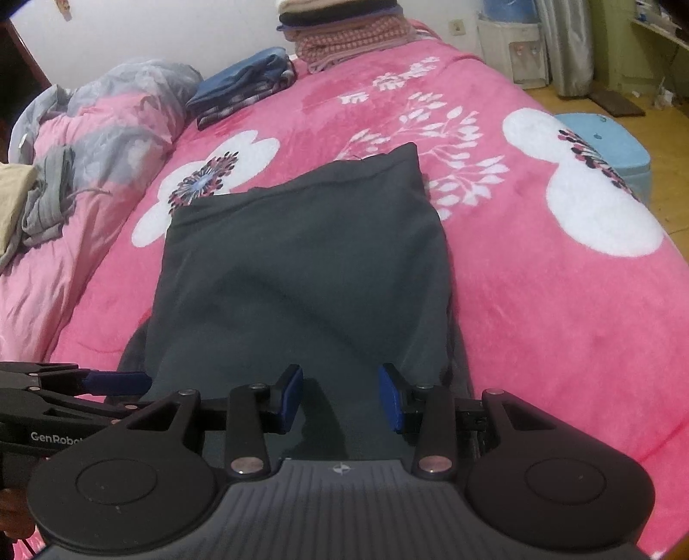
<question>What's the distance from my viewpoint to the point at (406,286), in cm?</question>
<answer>17.0 centimetres</answer>
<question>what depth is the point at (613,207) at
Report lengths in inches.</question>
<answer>6.2 inches</answer>
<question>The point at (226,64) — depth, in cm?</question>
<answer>122.7 centimetres</answer>
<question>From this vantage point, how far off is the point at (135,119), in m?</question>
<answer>0.486 metres</answer>
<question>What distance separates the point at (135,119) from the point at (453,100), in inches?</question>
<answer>23.4 inches</answer>
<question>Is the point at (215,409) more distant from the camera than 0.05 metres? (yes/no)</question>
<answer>Yes</answer>
